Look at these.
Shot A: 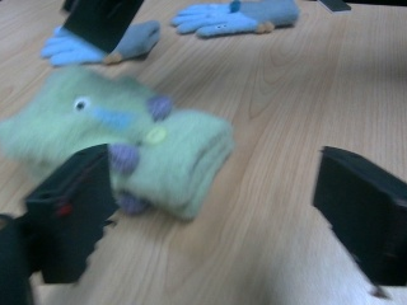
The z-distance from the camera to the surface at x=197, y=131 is 14.9 cm.
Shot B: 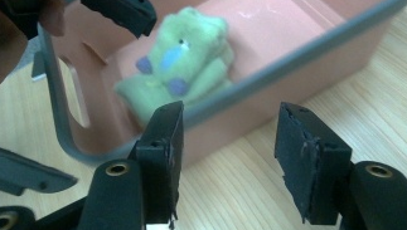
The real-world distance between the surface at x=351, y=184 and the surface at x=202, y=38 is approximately 18.9 cm.
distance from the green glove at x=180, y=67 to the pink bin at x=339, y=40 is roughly 12.4 cm
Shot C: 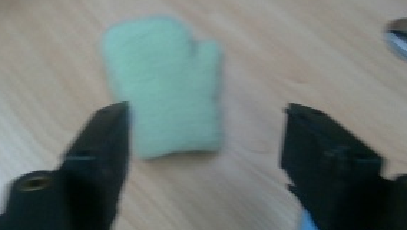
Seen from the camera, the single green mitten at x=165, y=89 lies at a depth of 21.6 cm.
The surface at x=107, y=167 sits 7.4 cm from the camera.
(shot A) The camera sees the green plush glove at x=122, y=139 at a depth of 14.3 cm.
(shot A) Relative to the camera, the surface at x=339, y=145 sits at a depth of 18.0 cm.
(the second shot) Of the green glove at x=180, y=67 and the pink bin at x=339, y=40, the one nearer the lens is the pink bin.
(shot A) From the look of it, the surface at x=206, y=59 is 26.5 cm from the camera.
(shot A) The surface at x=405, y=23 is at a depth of 29.2 cm.
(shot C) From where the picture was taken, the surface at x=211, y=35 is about 26.4 cm away.
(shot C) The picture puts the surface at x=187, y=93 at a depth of 21.6 cm.
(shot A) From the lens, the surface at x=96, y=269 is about 13.0 cm away.
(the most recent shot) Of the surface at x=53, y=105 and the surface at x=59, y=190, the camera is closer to the surface at x=59, y=190.
